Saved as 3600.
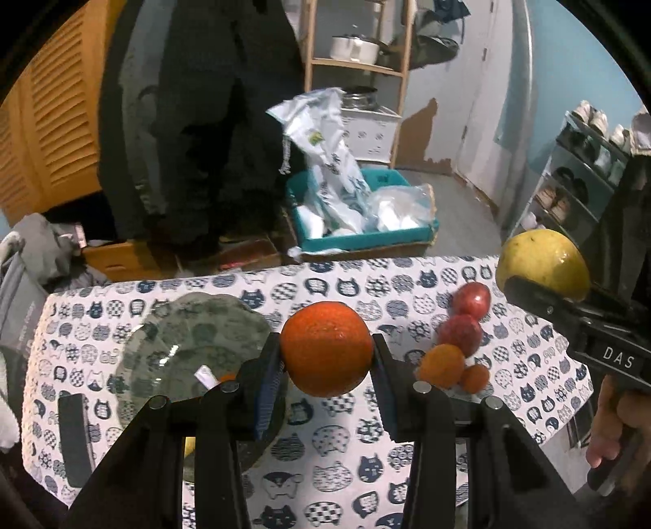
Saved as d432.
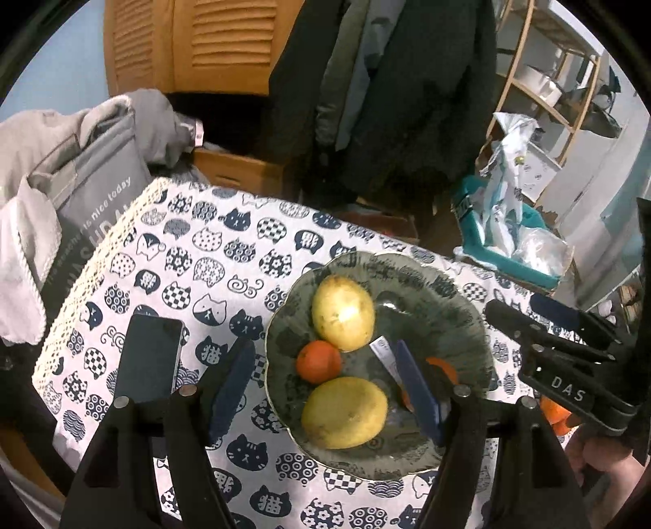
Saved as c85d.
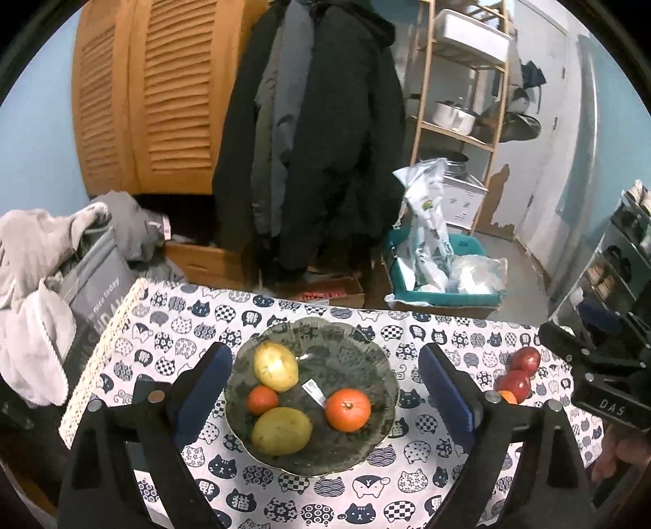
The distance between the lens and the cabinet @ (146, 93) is 17.2 in.
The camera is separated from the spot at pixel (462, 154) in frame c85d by 30.9 in.
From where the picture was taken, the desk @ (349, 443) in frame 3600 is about 9.1 in away.
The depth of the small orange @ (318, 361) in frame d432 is 8.8 in.
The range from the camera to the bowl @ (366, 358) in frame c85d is 15.0 in.
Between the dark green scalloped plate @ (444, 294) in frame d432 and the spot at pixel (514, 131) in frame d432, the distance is 14.3 in.
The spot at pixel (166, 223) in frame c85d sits 31.5 in from the camera.
